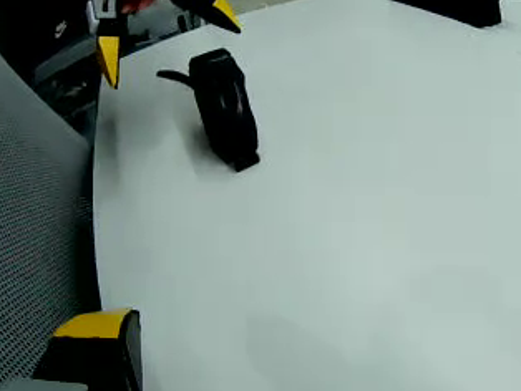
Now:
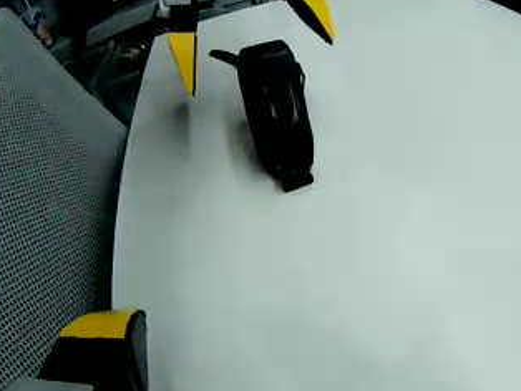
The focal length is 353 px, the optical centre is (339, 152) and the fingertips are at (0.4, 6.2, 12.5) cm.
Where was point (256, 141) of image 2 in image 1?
[208, 134]
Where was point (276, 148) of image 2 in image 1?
[225, 137]
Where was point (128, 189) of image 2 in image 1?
[101, 196]
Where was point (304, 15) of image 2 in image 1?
[217, 20]
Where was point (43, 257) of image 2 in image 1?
[30, 260]
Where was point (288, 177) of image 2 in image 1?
[238, 160]
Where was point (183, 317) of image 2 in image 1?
[158, 314]
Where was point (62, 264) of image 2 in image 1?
[46, 267]
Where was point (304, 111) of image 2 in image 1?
[247, 103]
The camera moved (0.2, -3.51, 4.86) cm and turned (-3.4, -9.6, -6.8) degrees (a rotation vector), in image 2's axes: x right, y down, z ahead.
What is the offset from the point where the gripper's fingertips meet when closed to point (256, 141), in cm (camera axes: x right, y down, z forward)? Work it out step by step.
Same point in image 1: (208, 134)
Lens distortion: small
With the camera's turn undone = (208, 134) rotated by (3.4, 9.6, 6.8) degrees = (275, 103)
Shift in y = 103 − 141 = -38 px
Pixels from centre = 103 − 152 = -49 px
Depth = (focal length × move down − pixels from centre × move ahead) ÷ shift = (353 × (-3.51) − (-49) × 4.86) ÷ (-38) = (-1239.03 − (-238.14)) ÷ (-38) = -1000.89 ÷ (-38) = 26.3 cm
Right of the camera = (x − centre x) × depth ÷ focal length = (256 − 339) × 26.3 ÷ 353 = -6.2 cm
Down from the camera = (y − centre y) × depth ÷ focal length = (141 − 152) × 26.3 ÷ 353 = -0.8 cm
Offset = (right, down, depth) − fingertips = (-6.2, -0.8, 26.3) − (0.4, 6.2, 12.5) = (-6.6, -7.0, 13.8) cm
Between the fingers? no
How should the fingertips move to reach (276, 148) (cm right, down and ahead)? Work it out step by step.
Same point in image 1: (225, 137)
Lens distortion: small
With the camera's turn undone = (225, 137) rotated by (3.4, 9.6, 6.8) degrees = (291, 107)
Shift in y = 107 − 148 = -41 px
Pixels from centre = 107 − 152 = -45 px
Depth = (focal length × move down − pixels from centre × move ahead) ÷ shift = (353 × (-3.51) − (-45) × 4.86) ÷ (-41) = (-1239.03 − (-218.7)) ÷ (-41) = -1020.33 ÷ (-41) = 24.9 cm
Right of the camera = (x − centre x) × depth ÷ focal length = (276 − 339) × 24.9 ÷ 353 = -4.4 cm
Down from the camera = (y − centre y) × depth ÷ focal length = (148 − 152) × 24.9 ÷ 353 = -0.3 cm
Offset = (right, down, depth) − fingertips = (-4.4, -0.3, 24.9) − (0.4, 6.2, 12.5) = (-4.8, -6.5, 12.4) cm
Between the fingers? no
